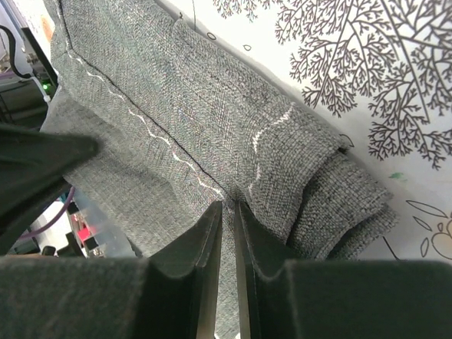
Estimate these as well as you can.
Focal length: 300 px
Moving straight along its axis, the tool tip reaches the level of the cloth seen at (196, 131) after 2.7 centimetres.
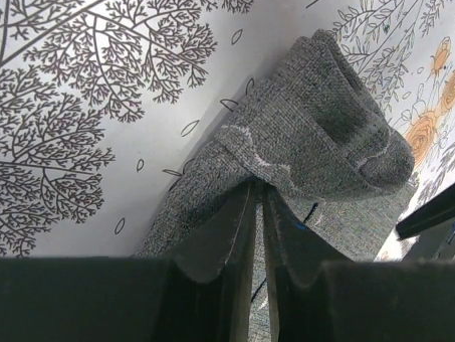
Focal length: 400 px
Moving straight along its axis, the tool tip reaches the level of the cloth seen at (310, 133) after 0.5 centimetres.
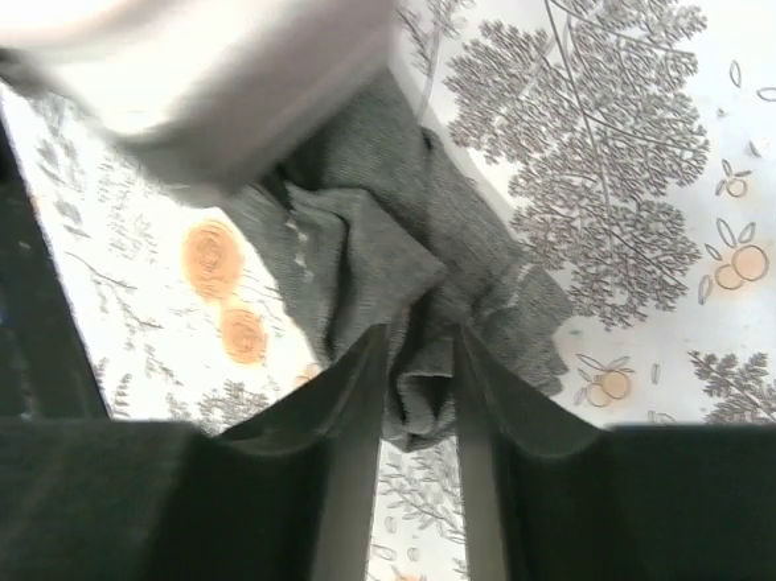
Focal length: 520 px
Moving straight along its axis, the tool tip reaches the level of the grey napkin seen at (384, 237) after 4.6 centimetres.
